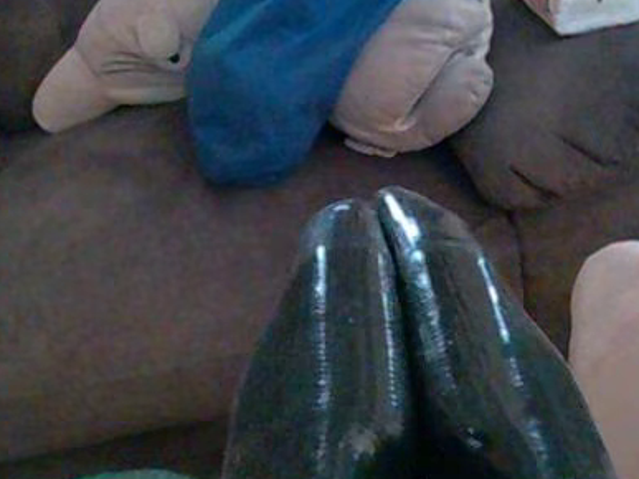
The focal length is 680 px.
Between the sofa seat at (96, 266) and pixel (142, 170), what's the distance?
Approx. 137 millimetres.
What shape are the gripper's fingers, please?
They are long and taper towards rounded tips.
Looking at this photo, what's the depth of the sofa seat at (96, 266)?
Approx. 701 millimetres.
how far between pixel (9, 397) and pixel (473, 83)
Approx. 566 millimetres.
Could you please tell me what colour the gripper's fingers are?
Shiny black
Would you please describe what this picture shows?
A gripper is pointing towards a brown sofa, on which lies a beige, plush-looking object partly covered by blue fabric.
